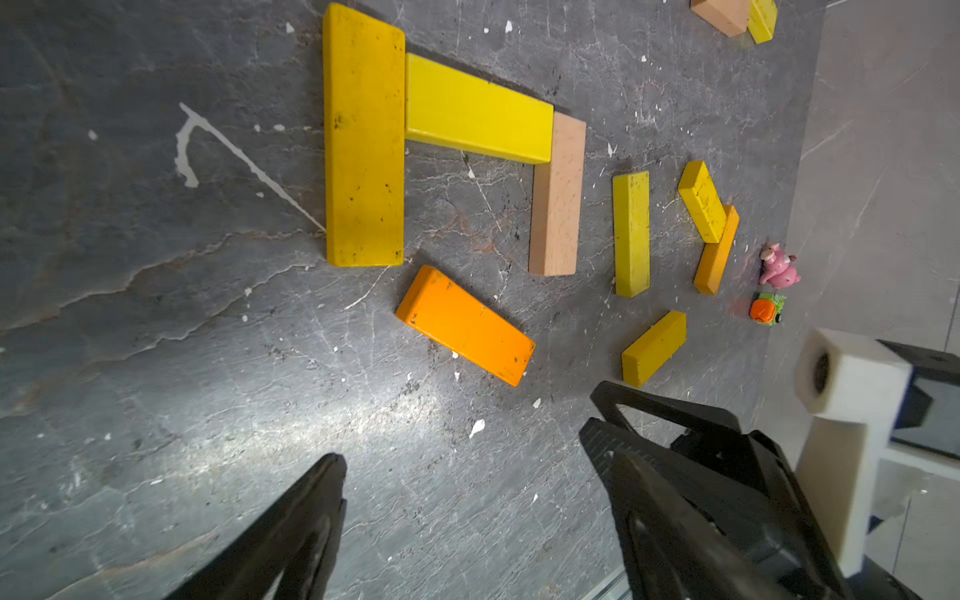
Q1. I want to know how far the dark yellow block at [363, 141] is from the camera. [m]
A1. The depth is 0.131 m.

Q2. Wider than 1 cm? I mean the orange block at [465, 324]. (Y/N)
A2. Y.

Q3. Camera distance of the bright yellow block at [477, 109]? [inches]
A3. It's about 6.3 in away.

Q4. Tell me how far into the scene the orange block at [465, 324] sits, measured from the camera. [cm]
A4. Close to 17.4 cm.

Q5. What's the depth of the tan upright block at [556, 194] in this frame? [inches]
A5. Depth: 7.8 in.

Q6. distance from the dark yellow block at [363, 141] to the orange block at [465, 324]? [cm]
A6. It's about 9.2 cm.

